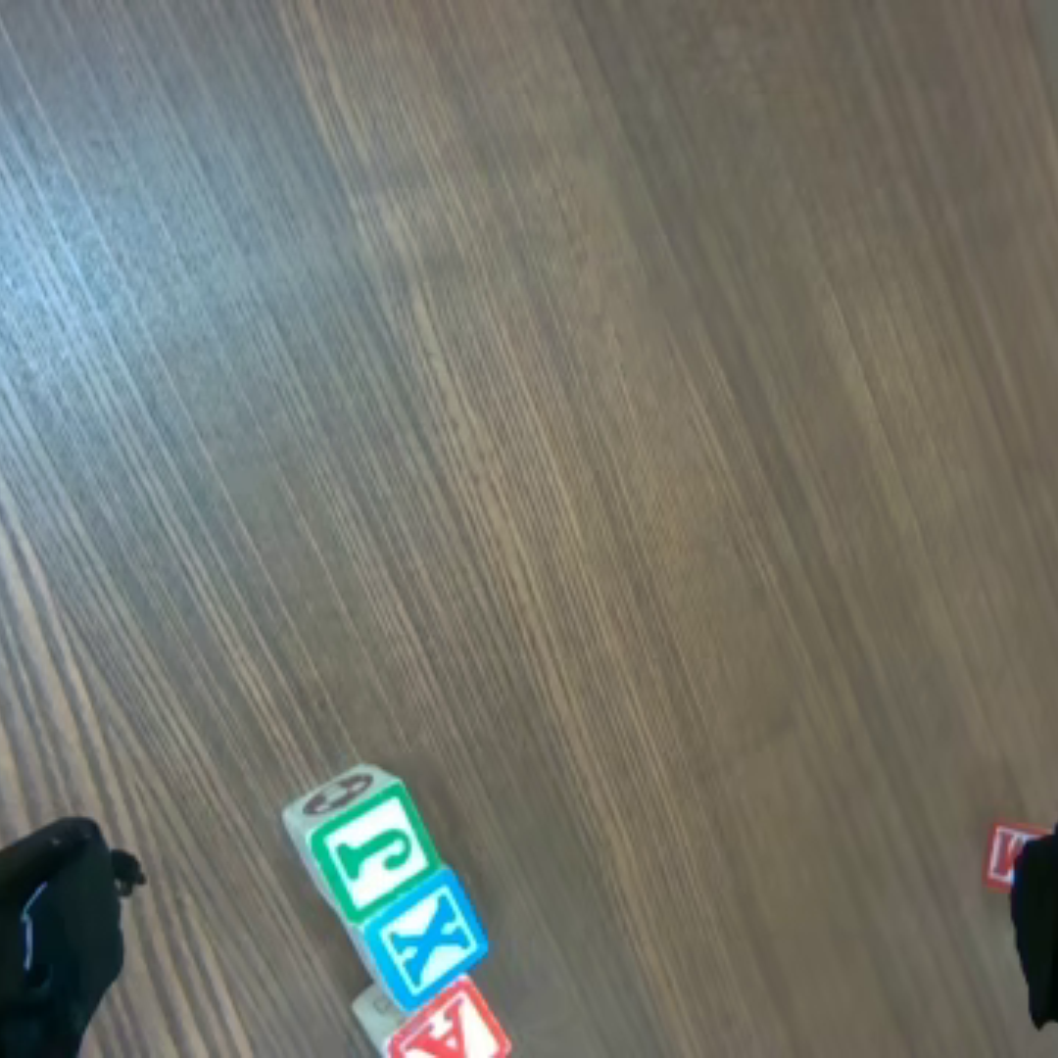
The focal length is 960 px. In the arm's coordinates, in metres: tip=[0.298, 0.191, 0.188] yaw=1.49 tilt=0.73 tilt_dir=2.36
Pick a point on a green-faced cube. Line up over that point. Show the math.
Green-faced cube: pixel (357, 827)
Going straight down, the gripper lands at: (224, 697)
Error right in the picture ≈ 0.031 m
Error up in the picture ≈ -0.034 m
Picture right, in the arm's axes = (cos(yaw), sin(yaw)) = (cos(1.49), sin(1.49)) = (0.081, 0.997)
Picture up, in the arm's axes = (-sin(yaw), cos(yaw)) = (-0.997, 0.081)
Move = error right * picture right + error up * picture up = 0.031 * (0.081, 0.997) + (-0.034) * (-0.997, 0.081) = (0.036, 0.028) m
New position = tip + move = (0.298, 0.191) + (0.036, 0.028) = (0.334, 0.219) m
Length of the move = sqrt(0.036^2 + 0.028^2) = 0.046 m
Lined up already (within 0.02 m)? 0.046 >= 0.02, so no
